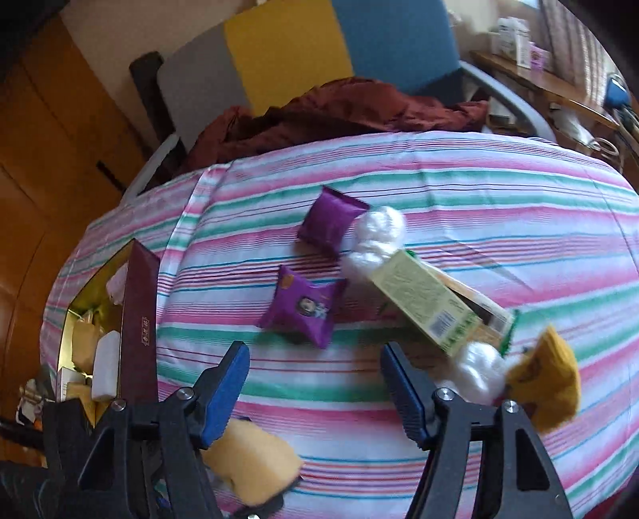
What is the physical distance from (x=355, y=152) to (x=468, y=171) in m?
0.15

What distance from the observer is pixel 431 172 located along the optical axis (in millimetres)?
250

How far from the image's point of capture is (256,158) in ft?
1.22

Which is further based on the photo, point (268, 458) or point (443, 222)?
point (443, 222)

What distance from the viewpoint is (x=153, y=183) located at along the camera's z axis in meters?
0.76

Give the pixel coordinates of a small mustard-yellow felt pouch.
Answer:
(551, 371)

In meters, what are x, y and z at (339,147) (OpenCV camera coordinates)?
(0.037, -0.192, 0.318)

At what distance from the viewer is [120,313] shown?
296mm

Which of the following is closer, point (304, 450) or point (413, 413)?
point (413, 413)

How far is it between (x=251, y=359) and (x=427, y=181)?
0.864 ft

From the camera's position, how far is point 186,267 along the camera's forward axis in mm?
283

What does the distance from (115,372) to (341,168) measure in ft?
1.31

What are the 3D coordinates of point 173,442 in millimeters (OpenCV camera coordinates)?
(-39, 45, 48)

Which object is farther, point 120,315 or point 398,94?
point 398,94

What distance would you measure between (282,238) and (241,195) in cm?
12.2

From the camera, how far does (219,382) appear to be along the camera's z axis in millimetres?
82

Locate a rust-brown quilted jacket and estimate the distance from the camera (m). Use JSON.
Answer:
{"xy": [340, 116], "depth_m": 0.374}

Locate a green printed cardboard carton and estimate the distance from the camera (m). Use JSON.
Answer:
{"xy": [431, 304], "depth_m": 0.135}

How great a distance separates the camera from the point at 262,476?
0.10 m

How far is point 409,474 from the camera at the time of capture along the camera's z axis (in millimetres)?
122
